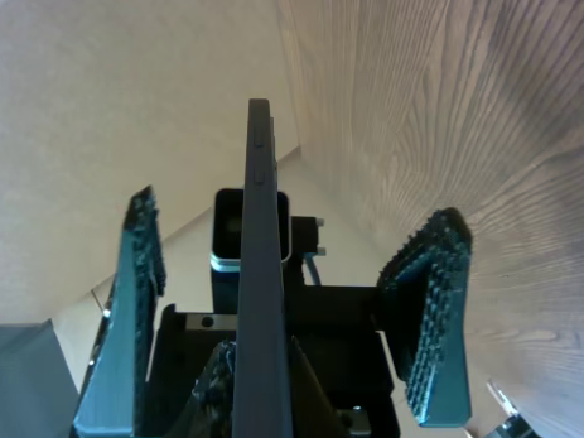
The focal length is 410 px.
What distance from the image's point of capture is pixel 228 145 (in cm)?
79.7

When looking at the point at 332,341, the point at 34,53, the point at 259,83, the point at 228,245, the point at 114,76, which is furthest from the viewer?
the point at 259,83

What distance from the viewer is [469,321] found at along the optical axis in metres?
0.737

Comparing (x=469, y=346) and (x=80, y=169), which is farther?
(x=469, y=346)

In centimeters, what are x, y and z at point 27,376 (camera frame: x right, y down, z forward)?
(-139.4, 83.0, 207.9)

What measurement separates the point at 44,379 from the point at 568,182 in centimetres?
249.1

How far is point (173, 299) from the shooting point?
1020mm

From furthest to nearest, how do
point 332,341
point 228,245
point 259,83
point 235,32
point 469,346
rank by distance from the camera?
1. point 469,346
2. point 259,83
3. point 235,32
4. point 228,245
5. point 332,341

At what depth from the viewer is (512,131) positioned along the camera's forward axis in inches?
12.87

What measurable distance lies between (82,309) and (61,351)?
0.137 m

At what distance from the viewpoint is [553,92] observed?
270 mm

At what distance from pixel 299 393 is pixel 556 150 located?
30.9cm

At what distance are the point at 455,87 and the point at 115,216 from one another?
646 mm

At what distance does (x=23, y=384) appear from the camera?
6.792 feet

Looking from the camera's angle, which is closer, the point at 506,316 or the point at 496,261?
the point at 496,261

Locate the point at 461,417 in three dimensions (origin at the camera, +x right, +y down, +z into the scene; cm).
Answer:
(6.0, 7.1, 14.9)

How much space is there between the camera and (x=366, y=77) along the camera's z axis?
472mm

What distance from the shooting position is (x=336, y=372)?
18.3 centimetres

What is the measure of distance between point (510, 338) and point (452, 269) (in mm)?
585

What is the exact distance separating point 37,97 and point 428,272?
482mm

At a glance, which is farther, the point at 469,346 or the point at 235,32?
the point at 469,346

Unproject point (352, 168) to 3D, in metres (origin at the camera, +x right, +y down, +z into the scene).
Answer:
(0.108, -0.091, 0.741)

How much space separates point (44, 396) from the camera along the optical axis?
2082 millimetres
